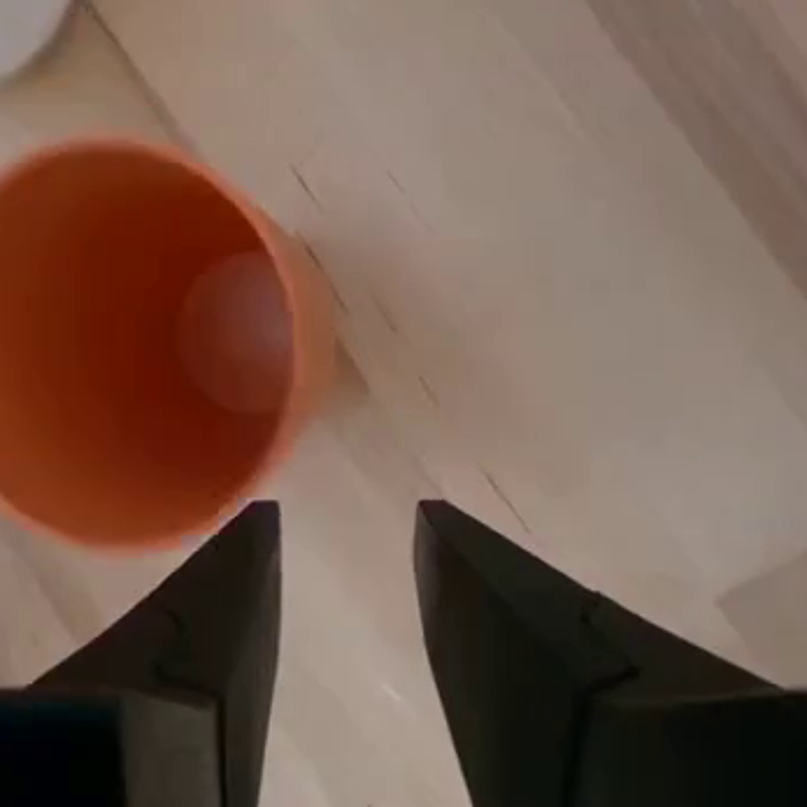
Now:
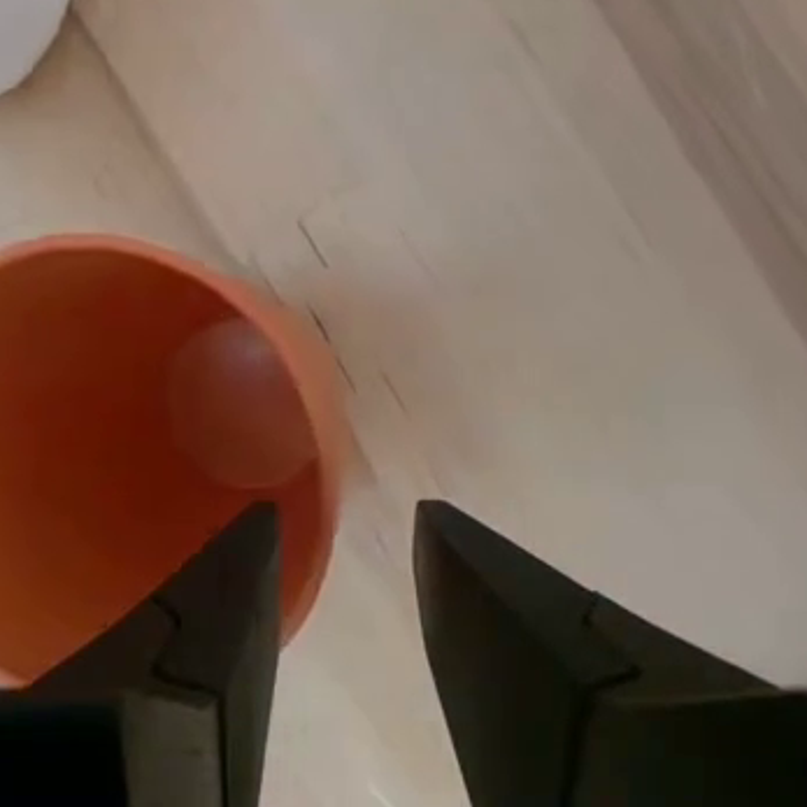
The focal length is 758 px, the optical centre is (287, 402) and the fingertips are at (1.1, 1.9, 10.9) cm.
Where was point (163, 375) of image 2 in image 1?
[178, 311]
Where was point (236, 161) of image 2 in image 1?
[233, 117]
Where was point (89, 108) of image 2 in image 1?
[98, 78]
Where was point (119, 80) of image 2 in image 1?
[127, 54]
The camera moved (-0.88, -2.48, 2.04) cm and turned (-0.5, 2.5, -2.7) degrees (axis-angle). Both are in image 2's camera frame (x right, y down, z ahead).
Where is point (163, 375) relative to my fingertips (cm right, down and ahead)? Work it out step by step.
In image 1: (178, 311)
Lens distortion: small
Without the rotation = (178, 311) rotated by (0.5, -2.5, 2.7) degrees = (148, 298)
Disparity in y = 298 − 375 = -77 px
Pixels from centre = 298 − 402 = -104 px
Depth = (focal length × move down − pixels from centre × move ahead) ÷ disparity = (758 × (-2.48) − (-104) × 2.04) ÷ (-77) = (-1879.84 − (-212.16)) ÷ (-77) = -1667.68 ÷ (-77) = 21.7 cm
Right of the camera = (x − centre x) × depth ÷ focal length = (163 − 287) × 21.7 ÷ 758 = -3.5 cm
Down from the camera = (y − centre y) × depth ÷ focal length = (375 − 402) × 21.7 ÷ 758 = -0.8 cm
Offset = (right, down, depth) − fingertips = (-3.5, -0.8, 21.7) − (1.1, 1.9, 10.9) = (-4.6, -2.7, 10.8) cm
Between the fingers? no
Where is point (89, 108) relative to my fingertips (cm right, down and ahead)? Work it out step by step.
In image 1: (98, 78)
Lens distortion: small
Without the rotation = (98, 78) rotated by (0.5, -2.5, 2.7) degrees = (78, 57)
Disparity in y = 57 − 108 = -51 px
Pixels from centre = 57 − 402 = -345 px
Depth = (focal length × move down − pixels from centre × move ahead) ÷ disparity = (758 × (-2.48) − (-345) × 2.04) ÷ (-51) = (-1879.84 − (-703.8)) ÷ (-51) = -1176.04 ÷ (-51) = 23.1 cm
Right of the camera = (x − centre x) × depth ÷ focal length = (89 − 287) × 23.1 ÷ 758 = -6.0 cm
Down from the camera = (y − centre y) × depth ÷ focal length = (108 − 402) × 23.1 ÷ 758 = -9.0 cm
Offset = (right, down, depth) − fingertips = (-6.0, -9.0, 23.1) − (1.1, 1.9, 10.9) = (-7.1, -10.9, 12.2) cm
Between the fingers? no
